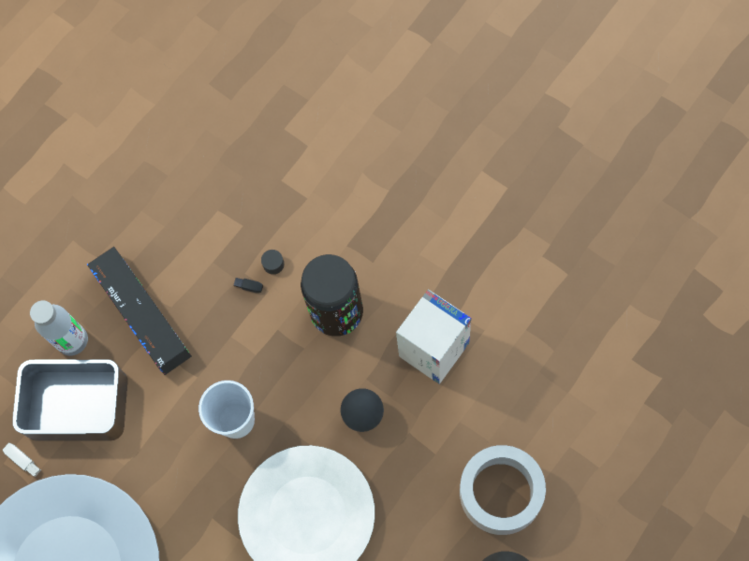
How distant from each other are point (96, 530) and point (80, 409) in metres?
0.165

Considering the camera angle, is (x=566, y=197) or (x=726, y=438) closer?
(x=726, y=438)

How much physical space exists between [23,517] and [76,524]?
0.069 metres

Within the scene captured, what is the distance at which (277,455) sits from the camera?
5.087 feet

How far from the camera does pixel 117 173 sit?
1.712 metres

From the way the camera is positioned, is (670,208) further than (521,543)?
Yes

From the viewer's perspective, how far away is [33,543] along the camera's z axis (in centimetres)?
154.3

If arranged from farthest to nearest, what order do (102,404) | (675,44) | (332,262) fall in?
(675,44)
(102,404)
(332,262)

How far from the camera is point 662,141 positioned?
168.4 cm

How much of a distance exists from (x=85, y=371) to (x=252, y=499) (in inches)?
11.54

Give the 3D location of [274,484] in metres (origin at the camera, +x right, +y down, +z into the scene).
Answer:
(-0.130, 0.266, 1.548)

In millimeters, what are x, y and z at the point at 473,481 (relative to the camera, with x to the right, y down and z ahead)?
(126, 255, 1512)

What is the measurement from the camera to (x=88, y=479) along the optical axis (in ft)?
5.096

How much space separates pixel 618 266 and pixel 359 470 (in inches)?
17.75

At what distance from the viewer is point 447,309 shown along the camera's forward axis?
4.909ft

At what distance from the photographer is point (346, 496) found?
153.9 cm

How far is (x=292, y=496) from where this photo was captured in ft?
5.072
